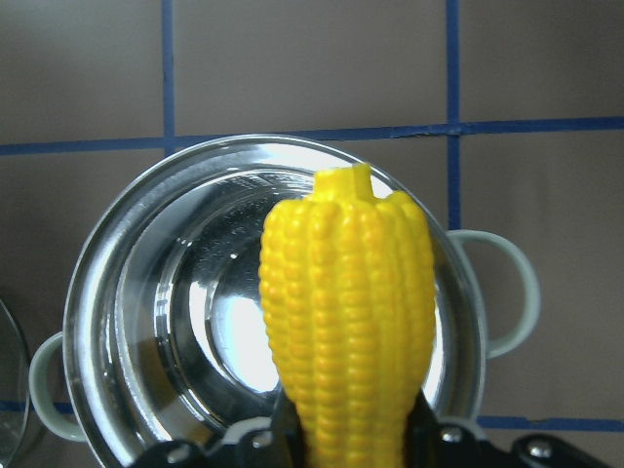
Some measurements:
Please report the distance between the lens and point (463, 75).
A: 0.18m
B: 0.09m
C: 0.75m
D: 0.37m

D

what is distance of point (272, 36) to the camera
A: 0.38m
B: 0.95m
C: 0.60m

A

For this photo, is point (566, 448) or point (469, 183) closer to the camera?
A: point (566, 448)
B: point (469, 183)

A

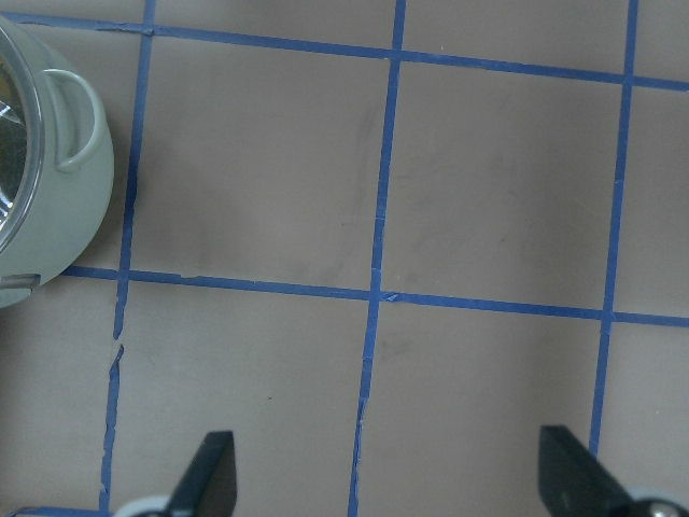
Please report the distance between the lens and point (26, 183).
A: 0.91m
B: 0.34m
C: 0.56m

B

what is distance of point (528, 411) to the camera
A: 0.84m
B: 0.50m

B

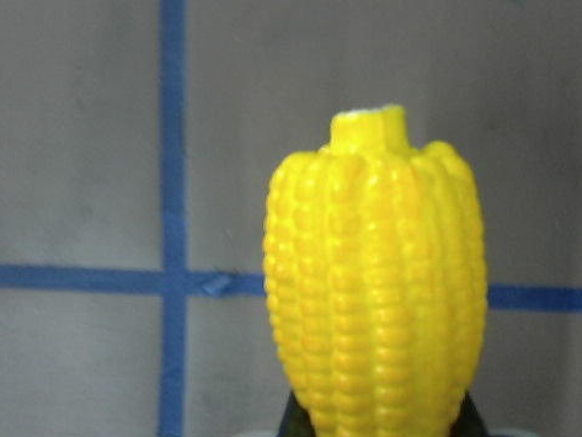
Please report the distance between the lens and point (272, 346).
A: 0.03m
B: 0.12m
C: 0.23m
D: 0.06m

C

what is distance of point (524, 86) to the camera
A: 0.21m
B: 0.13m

A

